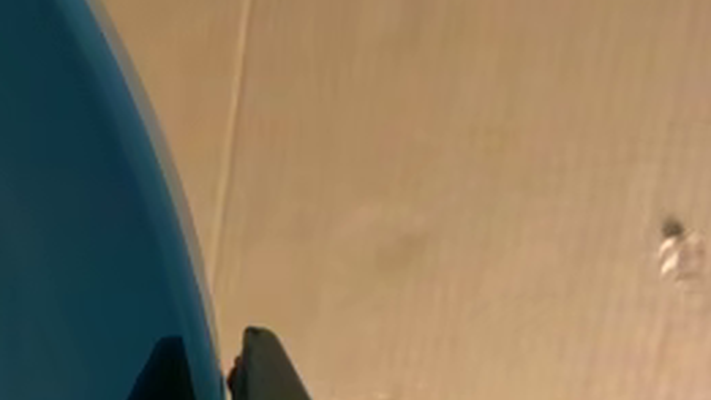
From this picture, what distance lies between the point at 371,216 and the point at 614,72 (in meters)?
0.117

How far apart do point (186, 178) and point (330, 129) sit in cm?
7.6

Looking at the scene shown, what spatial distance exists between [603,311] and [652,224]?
0.041m

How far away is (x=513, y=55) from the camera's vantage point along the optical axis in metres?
0.381

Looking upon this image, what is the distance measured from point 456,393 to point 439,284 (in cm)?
4.9

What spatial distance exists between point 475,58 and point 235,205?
129 mm

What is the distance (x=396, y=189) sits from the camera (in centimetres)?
40.2

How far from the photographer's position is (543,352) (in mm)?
402

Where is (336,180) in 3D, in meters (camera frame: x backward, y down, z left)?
(-0.407, -0.009, 0.010)

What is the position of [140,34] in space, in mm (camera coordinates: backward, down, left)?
(-415, -80, 104)

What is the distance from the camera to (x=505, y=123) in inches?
15.24

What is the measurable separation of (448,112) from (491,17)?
0.044 metres

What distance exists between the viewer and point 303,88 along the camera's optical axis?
403 mm

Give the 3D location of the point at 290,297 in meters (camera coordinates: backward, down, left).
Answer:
(-0.423, 0.045, 0.032)

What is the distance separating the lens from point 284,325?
16.76 inches

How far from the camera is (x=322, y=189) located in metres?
0.410

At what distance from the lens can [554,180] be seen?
15.24 inches

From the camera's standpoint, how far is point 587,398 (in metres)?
0.401
